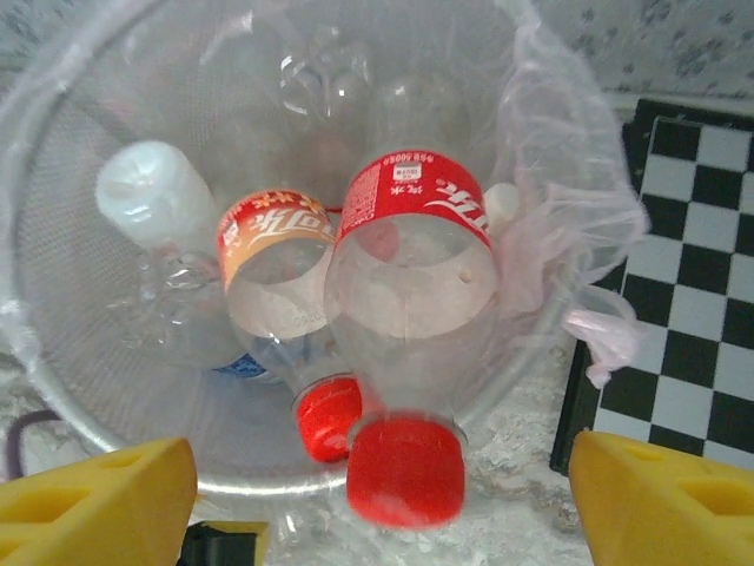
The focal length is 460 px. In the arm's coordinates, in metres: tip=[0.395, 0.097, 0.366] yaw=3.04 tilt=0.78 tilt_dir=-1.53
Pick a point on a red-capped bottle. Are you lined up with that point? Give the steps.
Red-capped bottle: pixel (407, 320)
Where the gripper would land if lowered straight down: (393, 455)
Gap right in the picture ≈ 0.002 m
Gap up in the picture ≈ 0.039 m
Picture right, in the arm's axes = (cos(yaw), sin(yaw)) = (cos(3.04), sin(3.04)) = (-0.995, 0.101)
Picture up, in the arm's axes = (-sin(yaw), cos(yaw)) = (-0.101, -0.995)
Move = gap right × picture right + gap up × picture up = 0.002 × (-0.995, 0.101) + 0.039 × (-0.101, -0.995) = (-0.006, -0.039) m
New position = tip + move = (0.395, 0.097) + (-0.006, -0.039) = (0.389, 0.058) m
Distance to move = √((-0.006)² + (-0.039)²) = 0.039 m
Lined up (within 0.02 m)? 0.039 ≥ 0.02, so no
